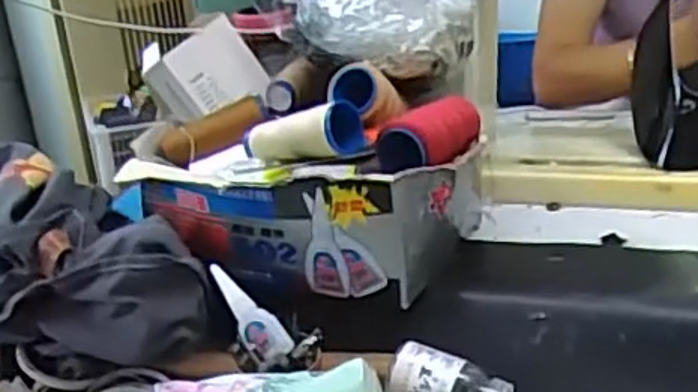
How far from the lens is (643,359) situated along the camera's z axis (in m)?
0.650

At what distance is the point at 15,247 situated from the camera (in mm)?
656

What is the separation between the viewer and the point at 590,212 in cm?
83.5

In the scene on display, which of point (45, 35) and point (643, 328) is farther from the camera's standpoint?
point (45, 35)

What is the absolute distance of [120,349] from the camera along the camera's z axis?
68.3 cm

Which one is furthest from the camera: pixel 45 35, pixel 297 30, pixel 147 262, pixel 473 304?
pixel 45 35

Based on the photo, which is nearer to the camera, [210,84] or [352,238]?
[352,238]

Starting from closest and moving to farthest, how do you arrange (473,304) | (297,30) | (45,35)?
(473,304) < (297,30) < (45,35)

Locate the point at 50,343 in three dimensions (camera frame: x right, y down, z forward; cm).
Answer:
(-24.4, 12.0, 69.9)

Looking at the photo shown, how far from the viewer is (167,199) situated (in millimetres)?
724

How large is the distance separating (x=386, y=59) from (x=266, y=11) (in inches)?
4.82

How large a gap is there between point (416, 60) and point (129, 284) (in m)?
0.334

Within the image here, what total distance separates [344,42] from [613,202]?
294mm

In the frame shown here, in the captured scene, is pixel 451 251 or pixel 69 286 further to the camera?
pixel 451 251

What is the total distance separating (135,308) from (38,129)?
1.752m

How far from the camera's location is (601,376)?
65.0 cm

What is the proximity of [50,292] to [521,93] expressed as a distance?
813mm

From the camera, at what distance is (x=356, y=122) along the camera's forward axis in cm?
70.1

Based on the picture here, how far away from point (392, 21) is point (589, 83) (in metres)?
0.542

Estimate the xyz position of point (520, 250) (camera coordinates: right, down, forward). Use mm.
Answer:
(149, 47, 776)

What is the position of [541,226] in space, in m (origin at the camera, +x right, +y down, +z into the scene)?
(0.176, 0.028, 0.816)

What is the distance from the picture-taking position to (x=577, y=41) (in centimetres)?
123.6

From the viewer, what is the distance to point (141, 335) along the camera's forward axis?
65.8 centimetres
